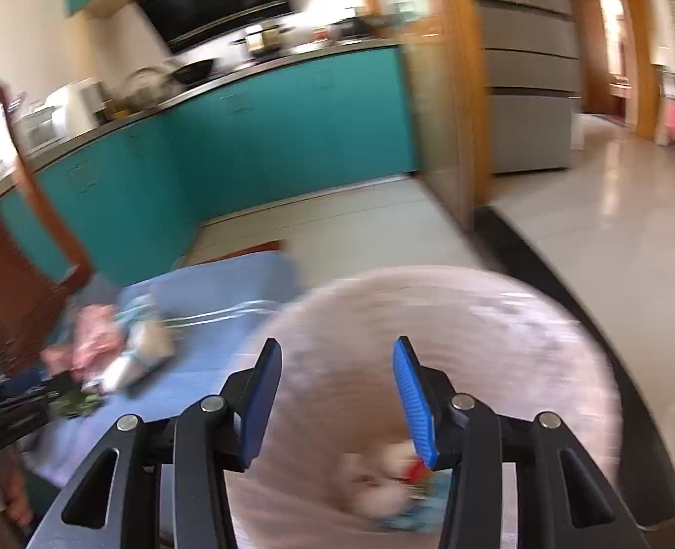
So how far away from us is the round pink-lined bin at (516, 343) in this picture? In cm, please. Write numbers in words.

Twenty-three centimetres.

The fridge at (531, 97) vs the surface at (166, 67): is the first one nearer the camera? Reply YES or NO.

YES.

70 centimetres: is the surface at (347, 31) farther than that from the camera? Reply YES or NO.

YES.

camera to the surface at (195, 300) distance pls
In cm, please. Write numbers in words.

Thirty-nine centimetres.

